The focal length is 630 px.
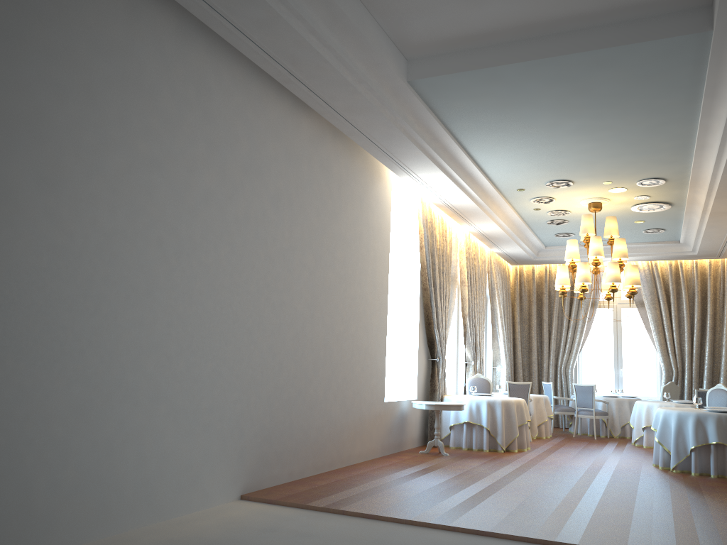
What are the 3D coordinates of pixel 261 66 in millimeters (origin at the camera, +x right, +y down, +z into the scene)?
(-978, -1980, 6043)

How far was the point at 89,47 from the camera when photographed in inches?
177

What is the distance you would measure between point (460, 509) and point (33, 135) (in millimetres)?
4599

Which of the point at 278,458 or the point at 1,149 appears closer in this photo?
the point at 1,149

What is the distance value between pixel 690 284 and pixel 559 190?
20.9 ft

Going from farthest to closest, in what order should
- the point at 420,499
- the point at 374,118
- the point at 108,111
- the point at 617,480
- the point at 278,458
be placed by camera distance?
the point at 617,480 > the point at 374,118 > the point at 278,458 > the point at 420,499 > the point at 108,111

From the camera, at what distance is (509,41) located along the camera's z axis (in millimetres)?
6367

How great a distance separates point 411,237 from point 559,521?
6155mm

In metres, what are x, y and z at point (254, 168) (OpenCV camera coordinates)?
(-1.09, -1.04, 6.31)

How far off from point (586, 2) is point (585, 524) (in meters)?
4.58

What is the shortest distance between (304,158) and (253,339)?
2245mm

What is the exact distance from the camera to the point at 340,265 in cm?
798

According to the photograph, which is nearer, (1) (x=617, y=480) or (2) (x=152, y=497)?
(2) (x=152, y=497)

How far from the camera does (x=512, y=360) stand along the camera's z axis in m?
15.8

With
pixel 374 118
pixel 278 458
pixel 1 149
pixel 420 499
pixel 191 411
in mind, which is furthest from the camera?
pixel 374 118

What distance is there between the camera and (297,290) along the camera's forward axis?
7010 millimetres

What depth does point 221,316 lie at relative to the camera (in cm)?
576

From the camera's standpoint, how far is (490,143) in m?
8.54

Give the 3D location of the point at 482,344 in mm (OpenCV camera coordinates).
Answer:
(2517, 1525, 13327)

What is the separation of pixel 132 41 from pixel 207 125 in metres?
1.00

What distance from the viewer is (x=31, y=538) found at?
3967 millimetres

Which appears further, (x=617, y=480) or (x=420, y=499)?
(x=617, y=480)

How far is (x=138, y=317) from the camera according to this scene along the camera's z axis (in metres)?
4.84
